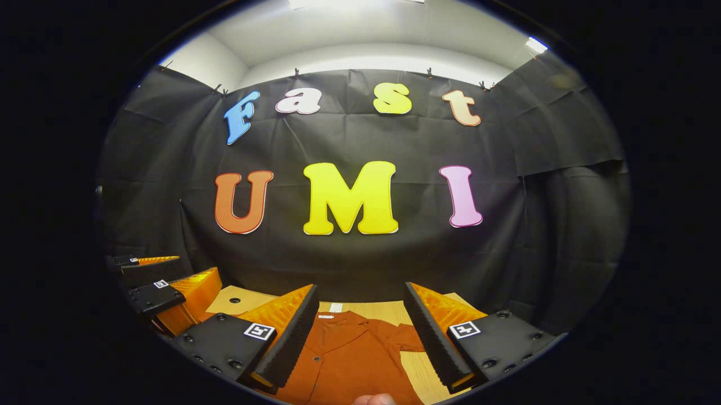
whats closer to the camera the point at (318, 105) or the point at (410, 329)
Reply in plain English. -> Going with the point at (410, 329).
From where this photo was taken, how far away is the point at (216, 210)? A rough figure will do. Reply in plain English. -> Roughly 0.66 m.
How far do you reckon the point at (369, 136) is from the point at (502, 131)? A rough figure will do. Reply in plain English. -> Best guess: 0.86 m.
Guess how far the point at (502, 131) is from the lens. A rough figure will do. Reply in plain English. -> 0.77 m from the camera.
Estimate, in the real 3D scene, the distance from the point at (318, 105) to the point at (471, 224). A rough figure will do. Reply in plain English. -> Close to 0.97 m.
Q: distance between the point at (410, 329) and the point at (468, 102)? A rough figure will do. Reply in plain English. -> It comes to 1.36 m.
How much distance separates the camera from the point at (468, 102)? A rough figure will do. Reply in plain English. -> The camera is 0.80 m from the point at (468, 102).
